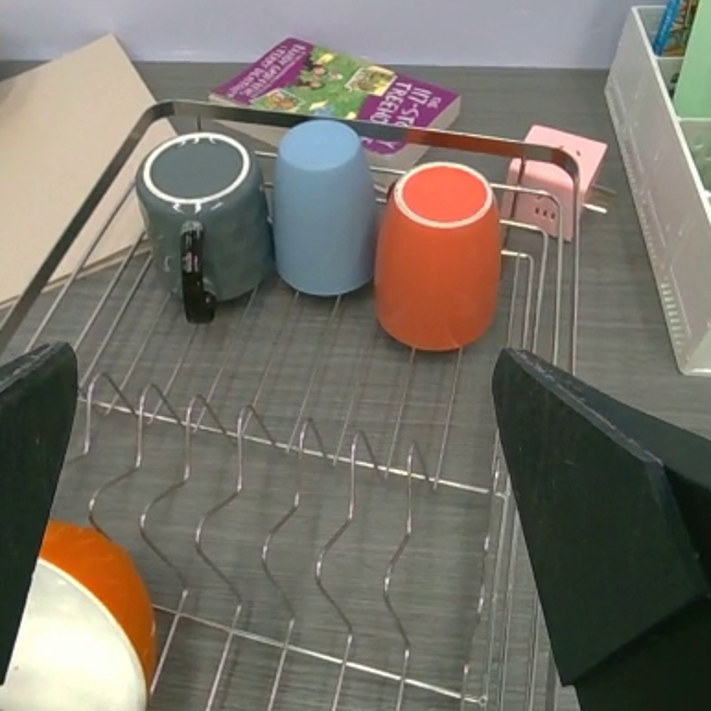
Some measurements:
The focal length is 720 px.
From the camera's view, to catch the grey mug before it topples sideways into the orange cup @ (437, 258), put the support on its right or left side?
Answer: Right
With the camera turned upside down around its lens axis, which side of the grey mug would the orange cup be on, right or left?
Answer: Left
